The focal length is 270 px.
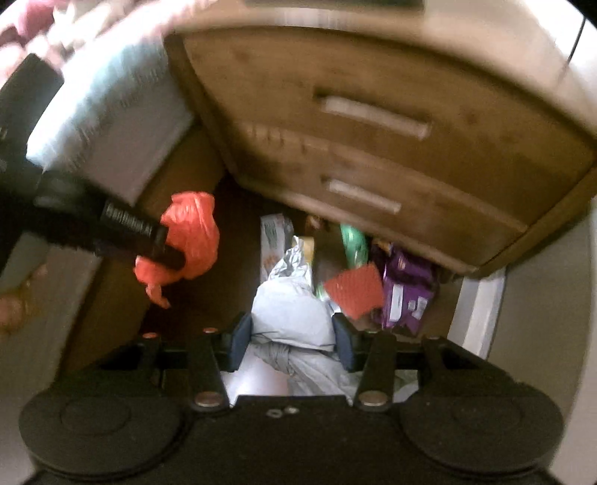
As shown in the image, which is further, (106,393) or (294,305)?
(294,305)

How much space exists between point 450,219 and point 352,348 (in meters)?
0.282

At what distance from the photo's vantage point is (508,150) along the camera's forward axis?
0.165 meters

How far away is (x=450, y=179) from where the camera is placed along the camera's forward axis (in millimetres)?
240

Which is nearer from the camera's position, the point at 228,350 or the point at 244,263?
the point at 228,350

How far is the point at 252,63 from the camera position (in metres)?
0.215

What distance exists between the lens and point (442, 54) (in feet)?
0.425

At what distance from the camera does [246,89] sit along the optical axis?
0.253 m

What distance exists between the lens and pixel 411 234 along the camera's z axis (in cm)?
37.2

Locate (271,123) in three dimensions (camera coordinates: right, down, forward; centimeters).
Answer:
(-2.2, -15.7, 29.3)

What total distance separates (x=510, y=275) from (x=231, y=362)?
49.5 cm

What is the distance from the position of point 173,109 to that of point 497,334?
61.0 centimetres

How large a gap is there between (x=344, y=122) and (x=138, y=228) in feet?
0.694

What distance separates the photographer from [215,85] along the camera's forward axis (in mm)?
262

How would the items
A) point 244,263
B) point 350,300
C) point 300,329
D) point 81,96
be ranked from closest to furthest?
point 300,329 < point 81,96 < point 350,300 < point 244,263

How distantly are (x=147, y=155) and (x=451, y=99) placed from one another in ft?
1.144

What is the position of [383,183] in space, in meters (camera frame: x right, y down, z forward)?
(0.109, -0.088, 0.305)

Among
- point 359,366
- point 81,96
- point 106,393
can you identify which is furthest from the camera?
point 81,96

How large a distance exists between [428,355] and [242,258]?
54.8 cm

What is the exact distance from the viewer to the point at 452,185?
0.245 metres

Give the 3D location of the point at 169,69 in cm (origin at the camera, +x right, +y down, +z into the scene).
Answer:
(-15.0, -23.2, 25.6)

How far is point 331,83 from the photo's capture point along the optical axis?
204 mm

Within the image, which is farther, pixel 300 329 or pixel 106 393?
pixel 300 329
